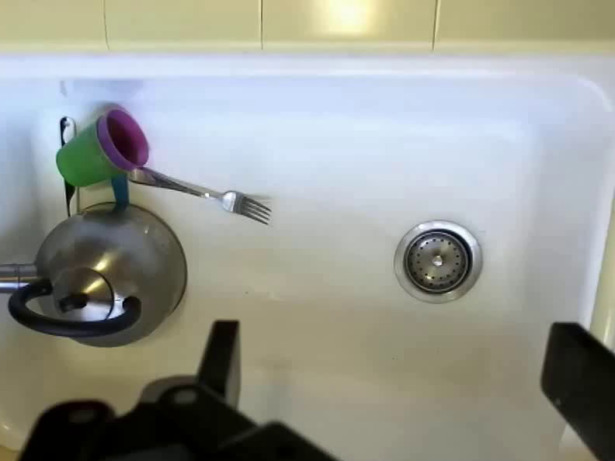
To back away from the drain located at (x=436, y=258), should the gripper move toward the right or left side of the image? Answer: left
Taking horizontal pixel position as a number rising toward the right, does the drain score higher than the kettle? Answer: yes
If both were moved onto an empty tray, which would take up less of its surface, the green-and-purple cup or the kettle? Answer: the green-and-purple cup
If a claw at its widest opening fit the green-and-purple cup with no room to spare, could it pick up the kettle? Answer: no
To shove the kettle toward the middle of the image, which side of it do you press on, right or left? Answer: left
